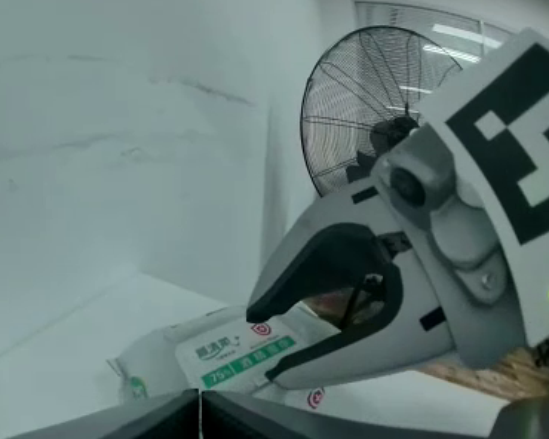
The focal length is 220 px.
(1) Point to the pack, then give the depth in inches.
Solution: 221,355, 5.5 inches
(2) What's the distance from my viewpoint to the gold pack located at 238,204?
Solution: I can't tell, because I don't see any gold pack.
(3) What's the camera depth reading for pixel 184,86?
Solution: Approximately 15.2 inches
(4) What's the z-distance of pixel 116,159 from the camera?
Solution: Approximately 10.4 inches
